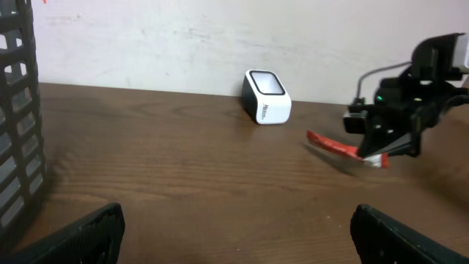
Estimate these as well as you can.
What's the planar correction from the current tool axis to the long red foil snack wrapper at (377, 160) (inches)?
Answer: right by 8.9; down by 5.4
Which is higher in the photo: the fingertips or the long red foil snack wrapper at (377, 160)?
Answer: the long red foil snack wrapper at (377, 160)
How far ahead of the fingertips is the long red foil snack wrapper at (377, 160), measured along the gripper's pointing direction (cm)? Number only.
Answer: 25.2
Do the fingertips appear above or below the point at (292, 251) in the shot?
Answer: above
